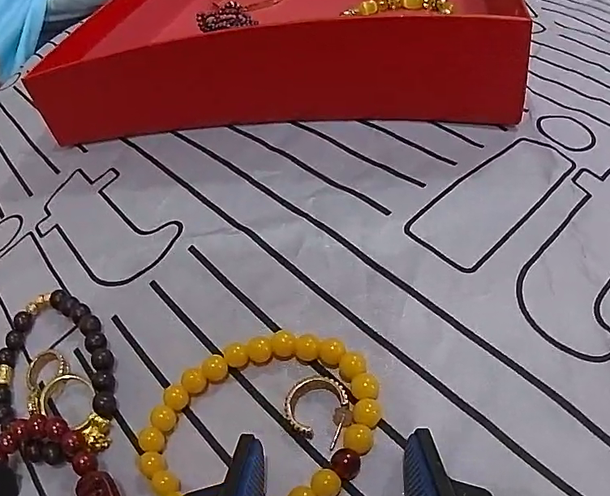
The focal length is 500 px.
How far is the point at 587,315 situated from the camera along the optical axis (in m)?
0.133

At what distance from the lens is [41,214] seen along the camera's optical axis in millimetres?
220

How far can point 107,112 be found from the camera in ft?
0.765

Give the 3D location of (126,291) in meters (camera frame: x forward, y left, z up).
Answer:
(0.174, 0.065, -0.014)

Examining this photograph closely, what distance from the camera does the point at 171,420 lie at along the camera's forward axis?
135 millimetres

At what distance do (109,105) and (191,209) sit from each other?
0.084m

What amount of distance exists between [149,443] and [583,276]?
142 mm

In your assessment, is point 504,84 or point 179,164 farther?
point 179,164

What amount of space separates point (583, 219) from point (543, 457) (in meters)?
0.088

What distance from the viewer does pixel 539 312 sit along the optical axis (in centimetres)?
13.7

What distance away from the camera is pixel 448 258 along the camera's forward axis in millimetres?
157

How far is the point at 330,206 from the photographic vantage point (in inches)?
7.12

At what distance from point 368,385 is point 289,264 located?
5.3cm

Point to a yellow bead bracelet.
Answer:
(167, 414)

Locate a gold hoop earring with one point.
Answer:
[310, 405]

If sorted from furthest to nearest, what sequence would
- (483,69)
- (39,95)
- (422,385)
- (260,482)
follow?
(39,95)
(483,69)
(422,385)
(260,482)

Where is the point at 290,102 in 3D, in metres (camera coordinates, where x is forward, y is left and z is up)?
(0.213, 0.007, 0.063)

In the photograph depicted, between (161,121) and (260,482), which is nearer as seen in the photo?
(260,482)

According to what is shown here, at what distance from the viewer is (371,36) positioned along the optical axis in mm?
180
